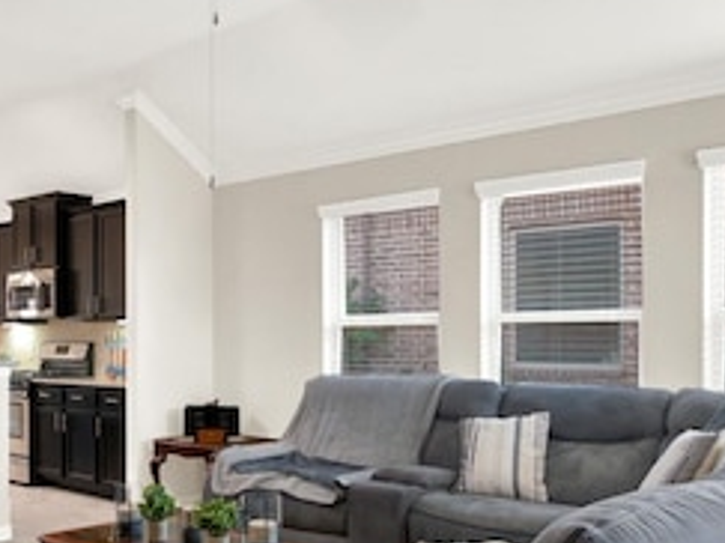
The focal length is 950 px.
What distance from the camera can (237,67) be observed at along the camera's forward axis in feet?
19.3

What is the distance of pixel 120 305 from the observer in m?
7.56

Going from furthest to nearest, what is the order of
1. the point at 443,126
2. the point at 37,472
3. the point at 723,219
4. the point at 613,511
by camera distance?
the point at 37,472 → the point at 443,126 → the point at 723,219 → the point at 613,511

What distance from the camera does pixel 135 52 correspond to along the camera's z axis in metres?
5.88

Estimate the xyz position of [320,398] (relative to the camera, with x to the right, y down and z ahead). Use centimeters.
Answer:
(-27, 76, 562)

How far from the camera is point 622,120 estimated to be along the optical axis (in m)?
5.22

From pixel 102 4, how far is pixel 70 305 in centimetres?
364

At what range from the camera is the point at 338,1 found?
203 inches

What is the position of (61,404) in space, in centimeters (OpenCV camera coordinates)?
(-251, 110, 758)

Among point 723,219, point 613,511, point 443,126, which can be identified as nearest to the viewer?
point 613,511

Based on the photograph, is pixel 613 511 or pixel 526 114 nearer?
pixel 613 511

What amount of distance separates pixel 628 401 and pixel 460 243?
1.50 m

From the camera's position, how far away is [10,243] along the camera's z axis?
8638 millimetres

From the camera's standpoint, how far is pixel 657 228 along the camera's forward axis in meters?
5.07

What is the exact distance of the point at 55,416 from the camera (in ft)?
25.0

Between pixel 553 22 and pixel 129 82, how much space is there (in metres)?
2.92

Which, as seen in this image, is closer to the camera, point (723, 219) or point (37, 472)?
point (723, 219)

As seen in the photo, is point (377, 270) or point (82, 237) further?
point (82, 237)

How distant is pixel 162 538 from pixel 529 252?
9.51ft

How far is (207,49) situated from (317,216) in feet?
4.37

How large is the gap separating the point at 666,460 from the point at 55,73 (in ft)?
14.8

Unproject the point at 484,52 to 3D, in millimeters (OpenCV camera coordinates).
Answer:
(602, -1121, 5177)

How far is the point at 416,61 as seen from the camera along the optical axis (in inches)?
212
